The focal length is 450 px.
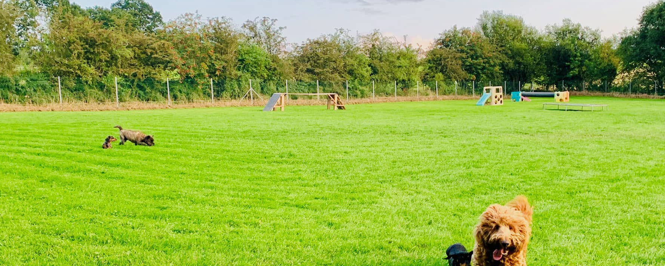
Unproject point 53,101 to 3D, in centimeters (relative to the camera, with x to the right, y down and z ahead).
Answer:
(-1356, -153, 2218)

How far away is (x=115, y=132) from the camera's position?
11.0 meters

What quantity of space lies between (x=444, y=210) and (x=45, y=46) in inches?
1133

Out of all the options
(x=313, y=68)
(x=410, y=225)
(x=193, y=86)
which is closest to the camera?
(x=410, y=225)

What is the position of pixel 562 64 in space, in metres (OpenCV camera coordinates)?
(23.30, -6.90, 44.46)

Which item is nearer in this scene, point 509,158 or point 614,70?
point 509,158

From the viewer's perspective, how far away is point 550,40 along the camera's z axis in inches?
1787

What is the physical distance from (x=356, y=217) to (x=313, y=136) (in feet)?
21.2

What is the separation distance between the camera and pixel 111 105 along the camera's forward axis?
22518 mm

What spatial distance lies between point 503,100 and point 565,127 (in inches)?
947

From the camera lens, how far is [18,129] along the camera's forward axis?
11102mm

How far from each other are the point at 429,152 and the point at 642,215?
413 centimetres

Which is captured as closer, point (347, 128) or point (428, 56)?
point (347, 128)

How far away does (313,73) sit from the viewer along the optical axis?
1402 inches

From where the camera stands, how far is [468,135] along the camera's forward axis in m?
10.7

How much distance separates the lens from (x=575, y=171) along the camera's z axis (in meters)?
6.32

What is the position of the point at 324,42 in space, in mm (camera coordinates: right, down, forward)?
(-607, -7214, 35646)

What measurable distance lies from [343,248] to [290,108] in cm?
2071

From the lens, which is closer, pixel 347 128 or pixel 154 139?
pixel 154 139

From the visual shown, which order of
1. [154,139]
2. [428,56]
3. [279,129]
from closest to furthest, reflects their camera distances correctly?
[154,139], [279,129], [428,56]

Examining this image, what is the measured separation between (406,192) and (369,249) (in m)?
1.91

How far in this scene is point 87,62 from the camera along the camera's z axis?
25.4 meters

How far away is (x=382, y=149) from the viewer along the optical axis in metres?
8.53
